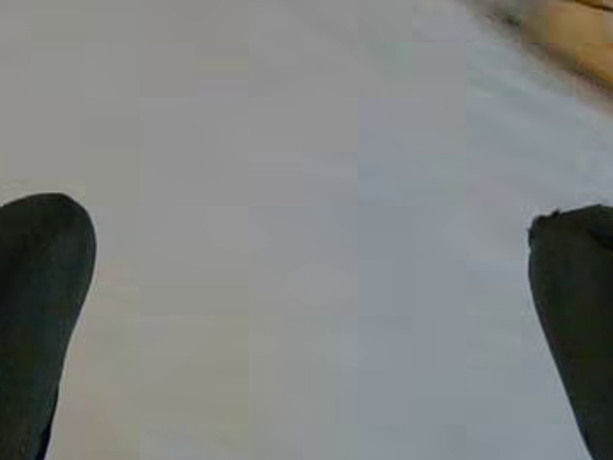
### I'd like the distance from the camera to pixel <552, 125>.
17.2 in.

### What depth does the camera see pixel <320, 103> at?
16.6 in.

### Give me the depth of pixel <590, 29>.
18.8 in.

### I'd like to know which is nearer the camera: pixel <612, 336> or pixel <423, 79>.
Pixel <612, 336>.

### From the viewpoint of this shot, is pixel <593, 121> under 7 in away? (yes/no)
No.

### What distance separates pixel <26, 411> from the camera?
3.0 in.

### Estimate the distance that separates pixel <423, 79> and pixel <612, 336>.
15.4 in.

